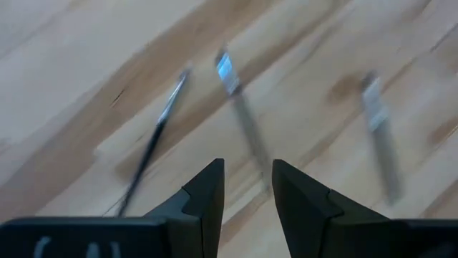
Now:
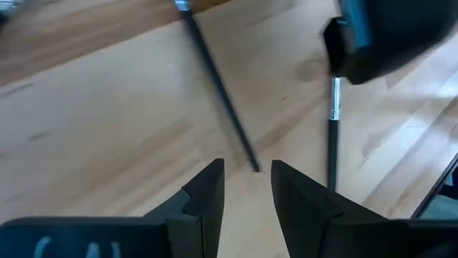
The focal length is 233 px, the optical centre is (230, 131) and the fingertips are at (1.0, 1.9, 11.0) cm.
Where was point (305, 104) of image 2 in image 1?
[342, 121]
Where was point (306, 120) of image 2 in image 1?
[346, 132]
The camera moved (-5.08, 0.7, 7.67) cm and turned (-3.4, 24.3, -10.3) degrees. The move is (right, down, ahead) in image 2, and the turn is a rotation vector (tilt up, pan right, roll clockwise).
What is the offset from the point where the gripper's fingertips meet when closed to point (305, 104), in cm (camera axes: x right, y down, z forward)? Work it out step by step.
In image 1: (342, 121)
Lens distortion: small
With the camera's turn undone = (342, 121) rotated by (3.4, -24.3, 10.3) degrees = (237, 119)
Parallax in x = 237 - 305 = -68 px
Pixels from centre = 237 - 230 = 7 px
Depth = (focal length · move right - pixels from centre · move ahead) / parallax = (233 · (-5.08) - 7 · 7.67) / (-68) = (-1183.64 - 53.69) / (-68) = -1237.33 / (-68) = 18.2 cm
Right of the camera = (x - centre x) · depth / focal length = (305 - 230) · 18.2 / 233 = 5.9 cm
Down from the camera = (y - centre y) · depth / focal length = (104 - 131) · 18.2 / 233 = -2.1 cm
Offset = (right, down, depth) - fingertips = (5.9, -2.1, 18.2) - (1.0, 1.9, 11.0) = (4.9, -4.0, 7.2) cm
Between the fingers? no
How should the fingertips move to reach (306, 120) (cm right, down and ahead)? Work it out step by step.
In image 1: (346, 132)
Lens distortion: small
With the camera's turn undone = (346, 132) rotated by (3.4, -24.3, 10.3) degrees = (239, 129)
Parallax in x = 239 - 306 = -67 px
Pixels from centre = 239 - 230 = 9 px
Depth = (focal length · move right - pixels from centre · move ahead) / parallax = (233 · (-5.08) - 9 · 7.67) / (-67) = (-1183.64 - 69.03) / (-67) = -1252.67 / (-67) = 18.7 cm
Right of the camera = (x - centre x) · depth / focal length = (306 - 230) · 18.7 / 233 = 6.1 cm
Down from the camera = (y - centre y) · depth / focal length = (120 - 131) · 18.7 / 233 = -0.9 cm
Offset = (right, down, depth) - fingertips = (6.1, -0.9, 18.7) - (1.0, 1.9, 11.0) = (5.1, -2.8, 7.7) cm
Between the fingers? no
